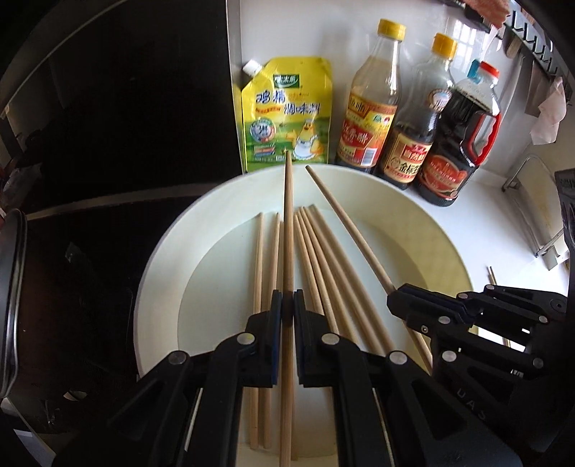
camera depth of the surface at column 345, row 80: 24.2 cm.
the surface at column 238, row 271 z-depth: 21.1 cm.
depth reading for the surface at column 187, row 301: 19.1 cm.
